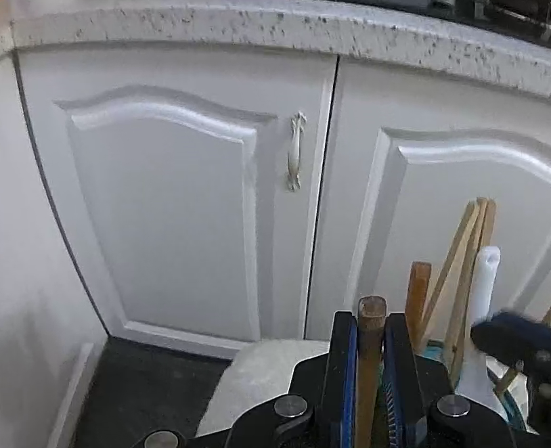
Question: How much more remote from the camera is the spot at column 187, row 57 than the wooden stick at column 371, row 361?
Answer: The spot at column 187, row 57 is farther by 0.336 m.

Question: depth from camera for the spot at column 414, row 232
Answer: The camera is 0.565 m from the spot at column 414, row 232.

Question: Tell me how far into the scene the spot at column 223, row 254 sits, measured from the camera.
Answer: Somewhere near 0.657 m.

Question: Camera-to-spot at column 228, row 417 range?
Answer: Roughly 0.344 m from the viewpoint.

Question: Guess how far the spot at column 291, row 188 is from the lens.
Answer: Depth: 0.542 m.

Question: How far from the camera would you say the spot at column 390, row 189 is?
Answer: It's roughly 0.525 m from the lens.

